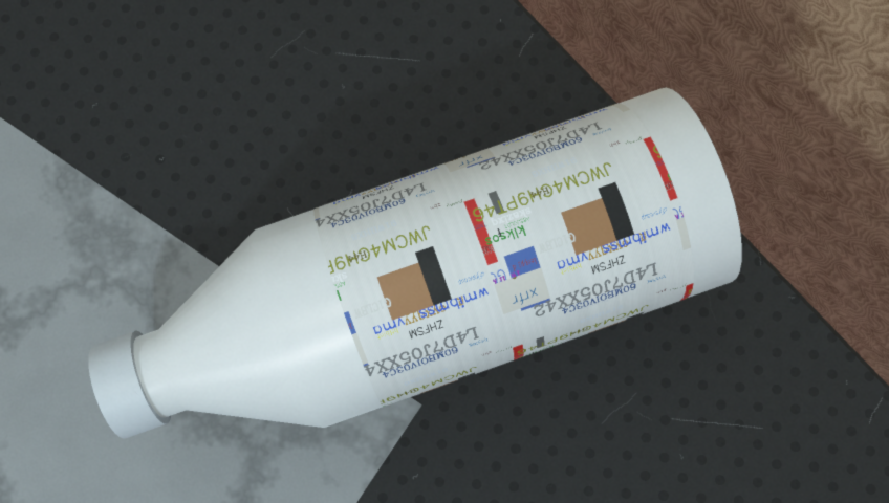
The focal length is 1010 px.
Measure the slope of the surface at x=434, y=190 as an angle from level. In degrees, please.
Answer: 40 degrees
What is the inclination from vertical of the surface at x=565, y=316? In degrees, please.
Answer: 34 degrees
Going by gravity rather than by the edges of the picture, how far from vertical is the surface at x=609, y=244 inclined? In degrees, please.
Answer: 67 degrees
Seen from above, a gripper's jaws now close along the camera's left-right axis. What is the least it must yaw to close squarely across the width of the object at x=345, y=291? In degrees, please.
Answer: 75 degrees
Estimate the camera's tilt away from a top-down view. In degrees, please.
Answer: 10 degrees
